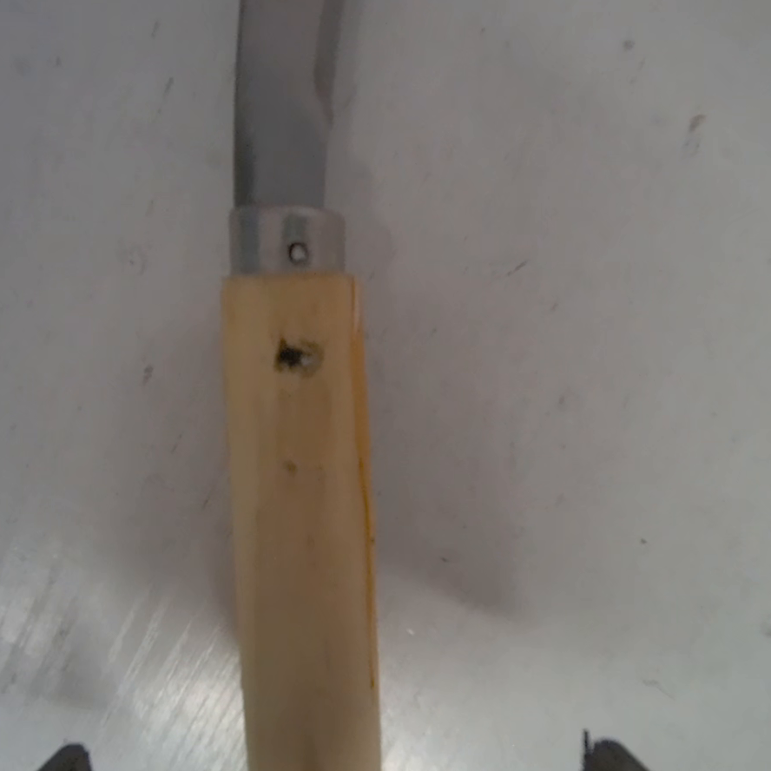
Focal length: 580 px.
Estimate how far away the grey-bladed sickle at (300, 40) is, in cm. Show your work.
Real size ≈ 1.5 cm
Opposite edges: (239, 32), (337, 45)
Size in pixels = √((337 - 239)² + (45 - 32)²) = 99 px
Depth = focal length × real size / size in pixels = 580 × 1.5 / 99 = 8.8 cm
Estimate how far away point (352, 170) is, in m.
0.097
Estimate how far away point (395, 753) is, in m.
0.117
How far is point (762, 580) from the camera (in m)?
0.119
